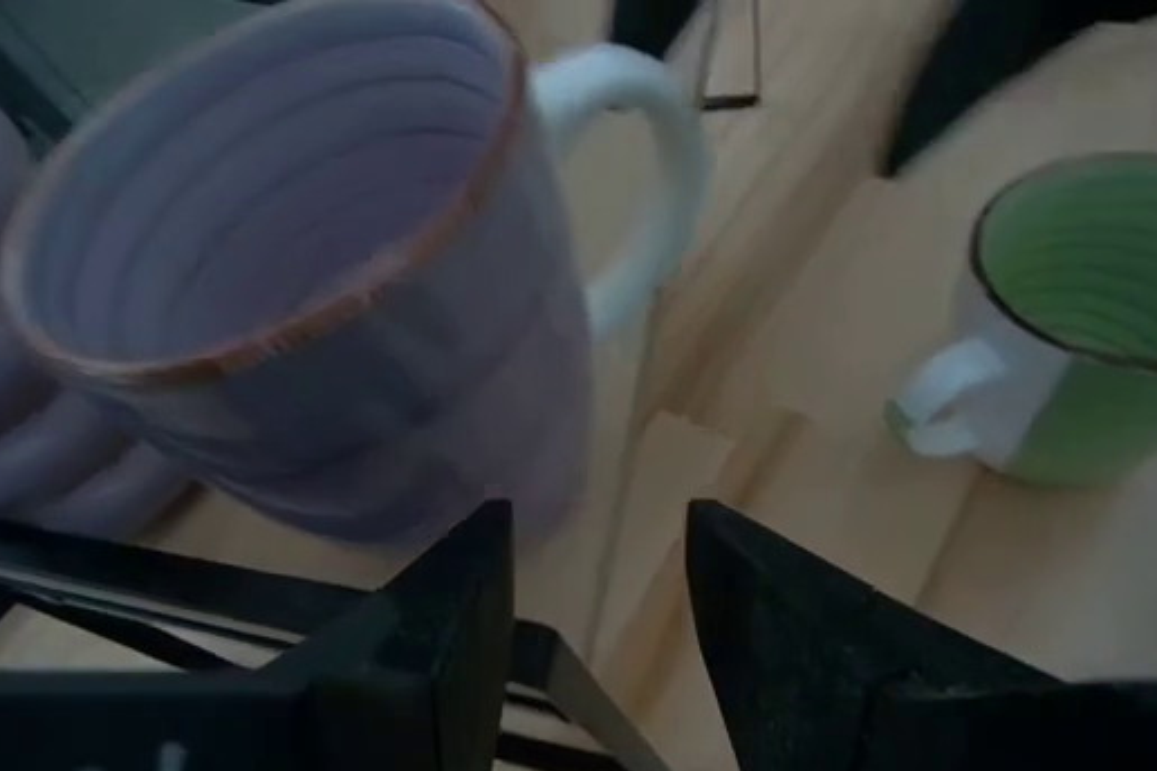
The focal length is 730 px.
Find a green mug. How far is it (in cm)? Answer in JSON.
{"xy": [1099, 357], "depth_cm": 20.3}
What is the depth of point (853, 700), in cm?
6.1
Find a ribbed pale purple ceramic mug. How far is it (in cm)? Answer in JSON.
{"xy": [292, 281], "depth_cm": 16.1}
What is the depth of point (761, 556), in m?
0.084
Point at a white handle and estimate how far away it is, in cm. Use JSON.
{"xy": [969, 366], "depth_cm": 23.1}
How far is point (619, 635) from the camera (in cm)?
29.8
